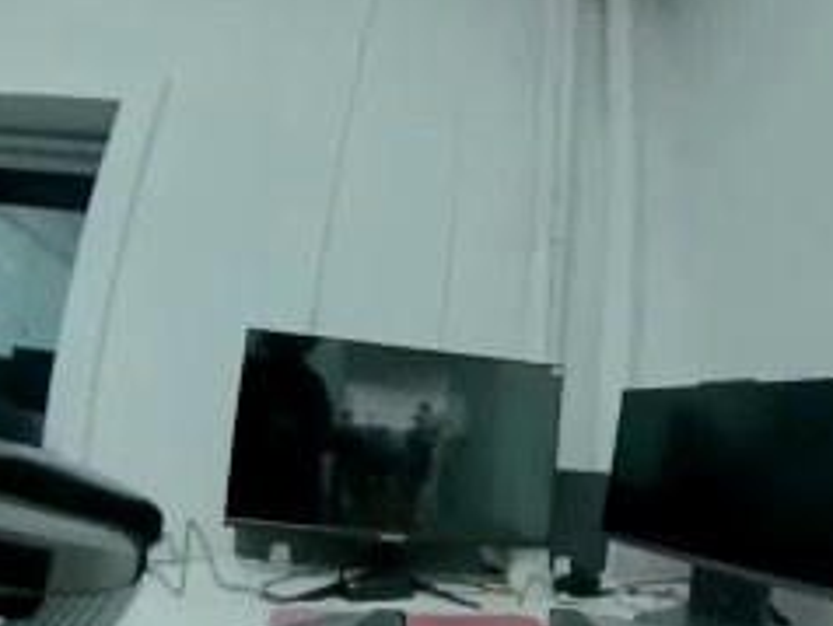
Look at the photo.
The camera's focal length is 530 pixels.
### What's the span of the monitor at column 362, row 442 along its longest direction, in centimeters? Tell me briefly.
I'd guess 61.6 cm.

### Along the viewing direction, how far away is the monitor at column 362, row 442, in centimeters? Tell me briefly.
Estimated at 96.6 cm.

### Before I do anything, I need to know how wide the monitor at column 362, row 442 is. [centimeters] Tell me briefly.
My estimate is 37.0 cm.

